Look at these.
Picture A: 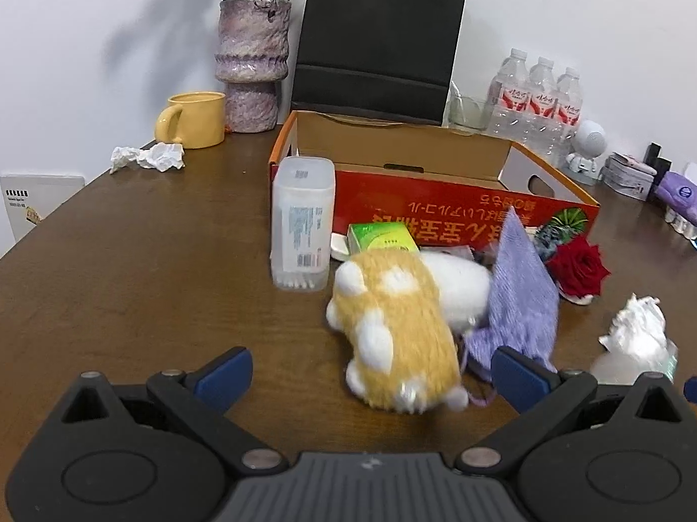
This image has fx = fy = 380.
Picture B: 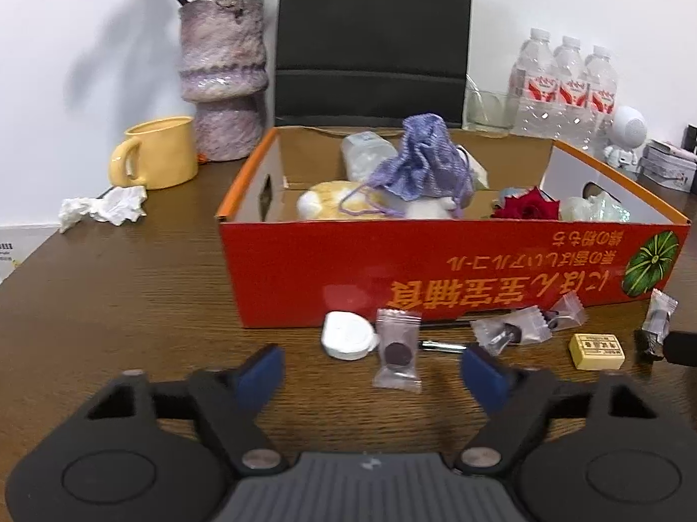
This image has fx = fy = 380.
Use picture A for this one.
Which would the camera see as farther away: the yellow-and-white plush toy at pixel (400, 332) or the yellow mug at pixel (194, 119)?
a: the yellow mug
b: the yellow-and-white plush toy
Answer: a: the yellow mug
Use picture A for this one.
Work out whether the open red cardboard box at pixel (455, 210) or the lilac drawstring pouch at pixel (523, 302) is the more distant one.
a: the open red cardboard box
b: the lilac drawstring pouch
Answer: a: the open red cardboard box
